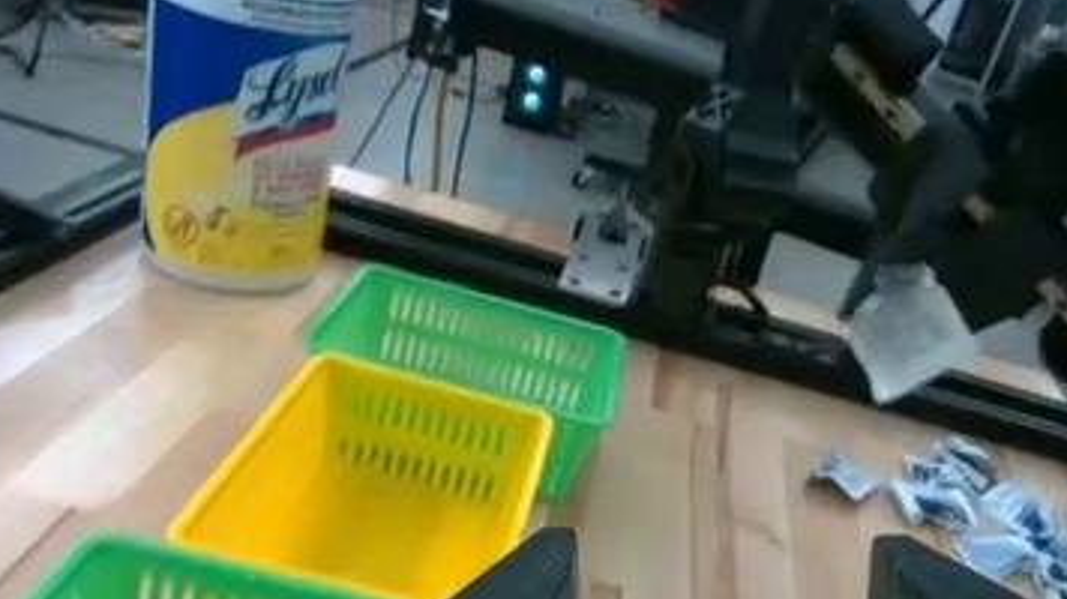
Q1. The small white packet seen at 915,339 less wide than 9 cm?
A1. yep

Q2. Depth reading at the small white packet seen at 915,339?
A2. 36.4 cm

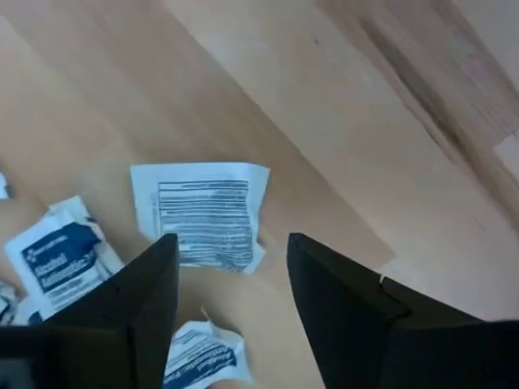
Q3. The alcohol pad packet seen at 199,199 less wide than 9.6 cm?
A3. yep

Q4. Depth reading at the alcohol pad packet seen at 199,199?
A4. 13.2 cm

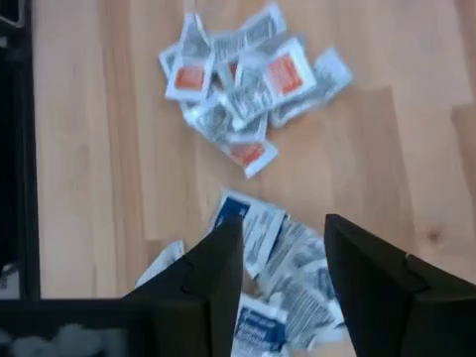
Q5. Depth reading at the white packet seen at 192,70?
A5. 22.4 cm

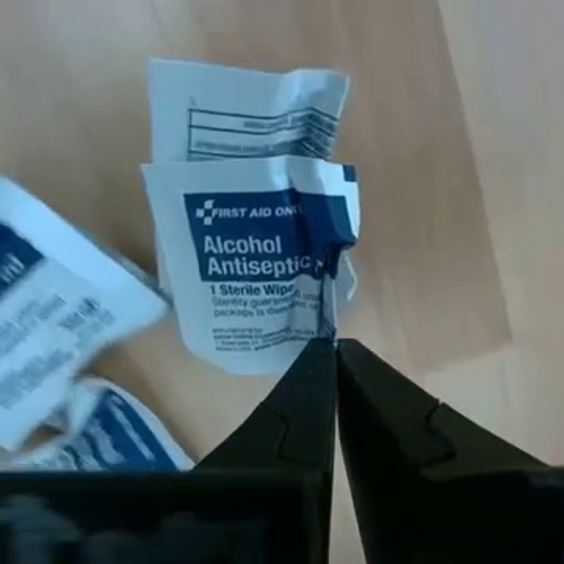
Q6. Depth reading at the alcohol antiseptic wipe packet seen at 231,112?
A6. 9.4 cm

